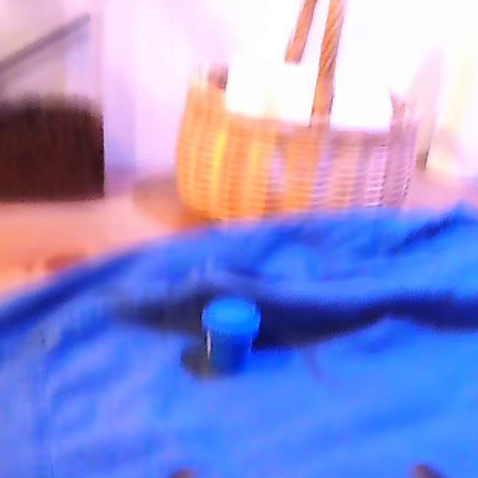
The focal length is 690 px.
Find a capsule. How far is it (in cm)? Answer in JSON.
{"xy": [228, 332], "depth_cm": 41.9}
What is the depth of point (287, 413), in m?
0.412
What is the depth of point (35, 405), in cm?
38.4
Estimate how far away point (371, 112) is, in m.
0.588
